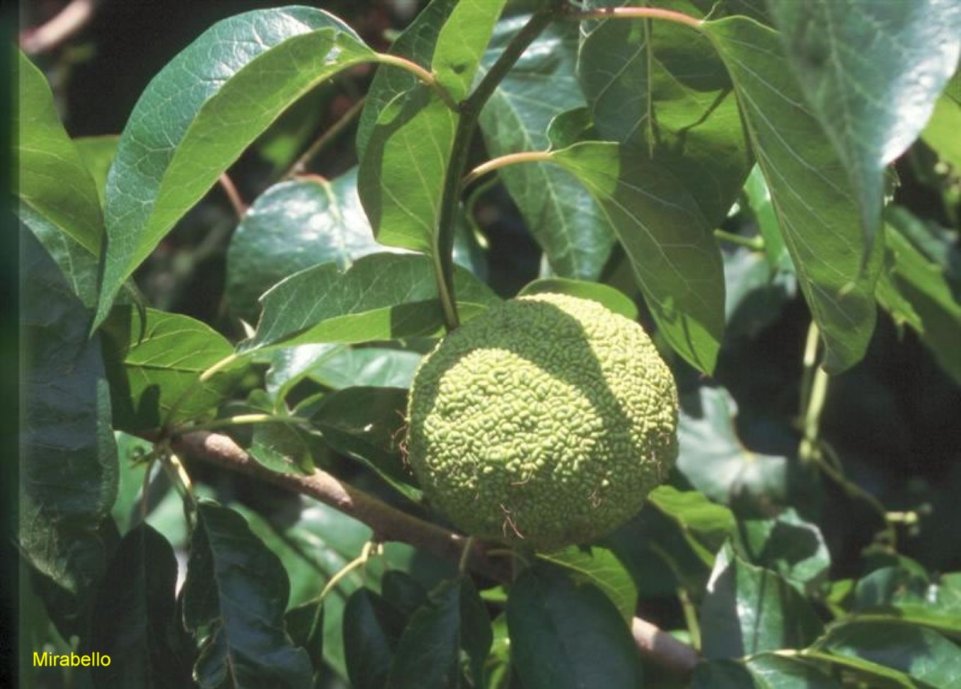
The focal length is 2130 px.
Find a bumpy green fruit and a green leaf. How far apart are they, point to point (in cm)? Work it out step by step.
Bumpy green fruit: pixel (542, 421), depth ≈ 77.6 cm
Green leaf: pixel (64, 442), depth ≈ 79.4 cm
Difference in the image plane ≈ 17.8 cm
Depth difference = 79.4 − 77.6 = 1.8 cm
Straight-line distance = √(difference in the image plane² + depth difference²) = √(17.8² + 1.8²) = 17.9 cm
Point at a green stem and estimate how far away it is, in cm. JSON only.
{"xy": [462, 156], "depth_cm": 82.0}
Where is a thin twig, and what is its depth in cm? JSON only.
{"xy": [405, 531], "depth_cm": 89.6}
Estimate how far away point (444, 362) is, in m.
0.804
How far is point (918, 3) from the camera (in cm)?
65.3
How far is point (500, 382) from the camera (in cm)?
78.5
